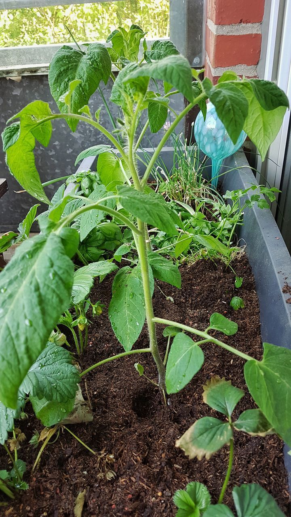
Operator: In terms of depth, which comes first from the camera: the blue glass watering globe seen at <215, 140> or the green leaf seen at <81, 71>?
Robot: the green leaf
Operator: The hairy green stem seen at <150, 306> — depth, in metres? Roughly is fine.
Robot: 0.56 metres
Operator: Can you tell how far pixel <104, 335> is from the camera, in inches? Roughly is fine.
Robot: 29 inches
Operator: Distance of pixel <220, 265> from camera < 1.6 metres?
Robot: yes
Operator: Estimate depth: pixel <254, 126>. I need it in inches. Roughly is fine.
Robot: 21 inches
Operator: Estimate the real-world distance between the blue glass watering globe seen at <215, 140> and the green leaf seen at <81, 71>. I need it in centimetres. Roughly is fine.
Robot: 38 centimetres
